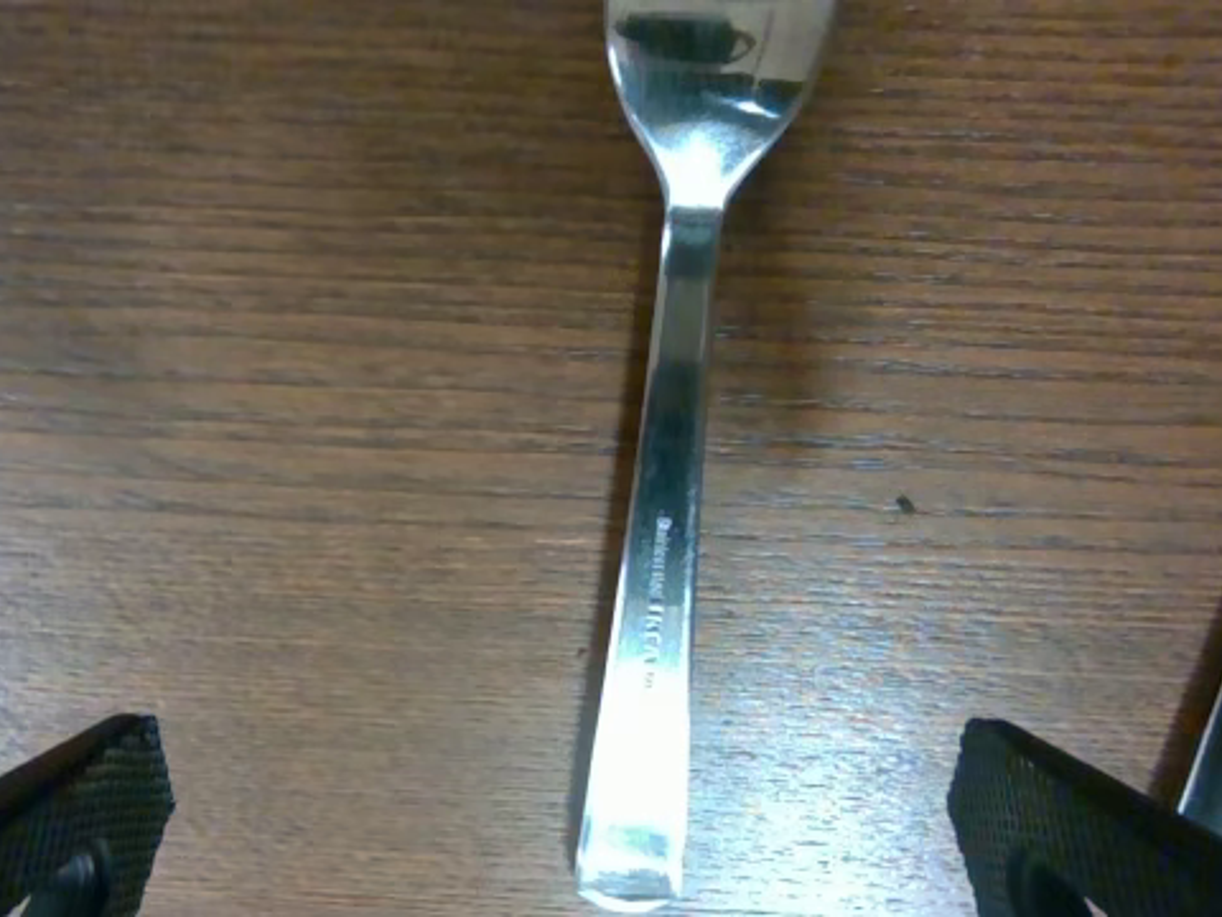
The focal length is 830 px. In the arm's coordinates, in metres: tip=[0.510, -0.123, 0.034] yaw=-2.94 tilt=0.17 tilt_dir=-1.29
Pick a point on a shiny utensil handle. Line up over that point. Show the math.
Shiny utensil handle: at (635, 829)
Spot straight below the gripper: (553, 611)
Error right in the picture ≈ 0.014 m
Error up in the picture ≈ -0.040 m
Picture right, in the arm's axes = (cos(yaw), sin(yaw)) = (cos(-2.94), sin(-2.94)) = (-0.980, -0.200)
Picture up, in the arm's axes = (-sin(yaw), cos(yaw)) = (0.200, -0.980)
Move = error right × picture right + error up × picture up = 0.014 × (-0.980, -0.200) + (-0.040) × (0.200, -0.980) = (-0.022, 0.036) m
New position = tip + move = (0.510, -0.123) + (-0.022, 0.036) = (0.488, -0.087) m
Length of the move = √((-0.022)² + 0.036²) = 0.042 m
Already lined up (within 0.02 m)? 0.042 ≥ 0.02, so no
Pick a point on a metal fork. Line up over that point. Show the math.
Metal fork: at (714, 59)
Spot straight below the gripper: (553, 611)
Error right in the picture ≈ 0.018 m
Error up in the picture ≈ 0.078 m
Picture right, in the arm's axes = (cos(yaw), sin(yaw)) = (cos(-2.94), sin(-2.94)) = (-0.980, -0.200)
Picture up, in the arm's axes = (-sin(yaw), cos(yaw)) = (0.200, -0.980)
Move = error right × picture right + error up × picture up = 0.018 × (-0.980, -0.200) + 0.078 × (0.200, -0.980) = (-0.002, -0.080) m
New position = tip + move = (0.510, -0.123) + (-0.002, -0.080) = (0.508, -0.203) m
Length of the move = √((-0.002)² + (-0.080)²) = 0.080 m
Already lined up (within 0.02 m)? 0.080 ≥ 0.02, so no
